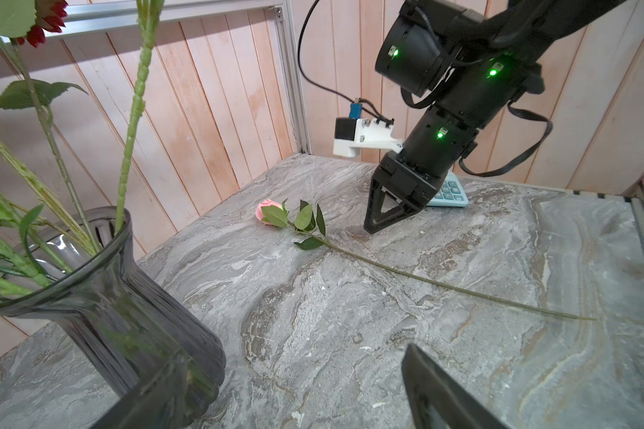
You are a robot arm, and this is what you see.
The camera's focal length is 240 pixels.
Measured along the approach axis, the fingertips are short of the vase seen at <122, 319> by 6.8 cm.
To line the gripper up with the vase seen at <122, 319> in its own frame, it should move 13.0 cm left and 5.7 cm down.
